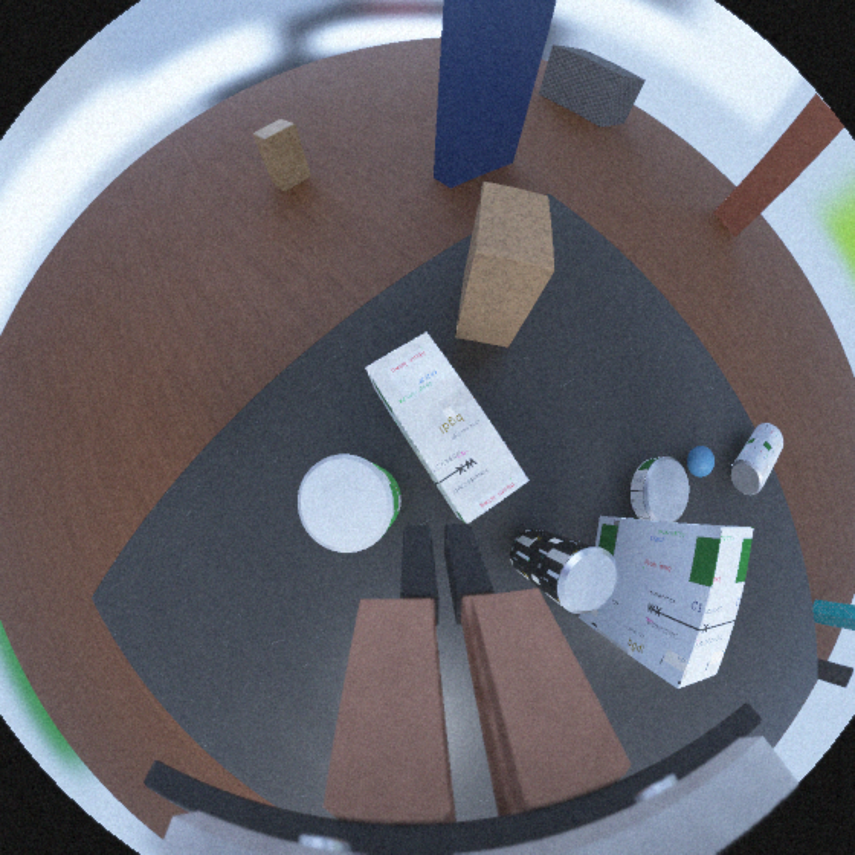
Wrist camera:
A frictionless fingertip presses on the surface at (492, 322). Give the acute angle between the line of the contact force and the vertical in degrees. 90
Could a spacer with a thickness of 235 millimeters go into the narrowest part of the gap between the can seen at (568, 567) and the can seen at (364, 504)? no
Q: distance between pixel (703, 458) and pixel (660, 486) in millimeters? 91
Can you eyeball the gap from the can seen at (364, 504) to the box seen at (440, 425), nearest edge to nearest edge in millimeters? 33
